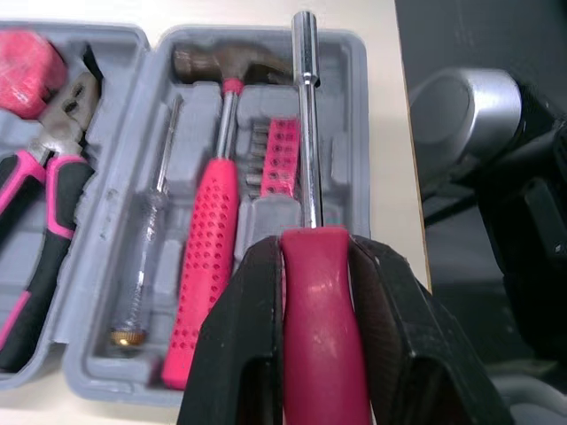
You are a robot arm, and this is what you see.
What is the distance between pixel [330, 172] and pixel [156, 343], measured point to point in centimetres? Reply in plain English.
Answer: Pixel [156, 343] lies at a distance from pixel [330, 172] of about 10.8 cm.
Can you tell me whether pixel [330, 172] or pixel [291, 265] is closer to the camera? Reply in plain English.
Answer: Weighing pixel [330, 172] against pixel [291, 265] for camera distance, the nearer is pixel [291, 265].
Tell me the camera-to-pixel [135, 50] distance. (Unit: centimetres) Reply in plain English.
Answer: From where the picture was taken, pixel [135, 50] is about 20.9 cm away.
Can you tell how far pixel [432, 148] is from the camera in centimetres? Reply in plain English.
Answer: Pixel [432, 148] appears at a camera distance of 28.4 cm.
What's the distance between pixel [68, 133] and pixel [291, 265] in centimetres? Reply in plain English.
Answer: The direct distance between pixel [68, 133] and pixel [291, 265] works out to 15.7 cm.
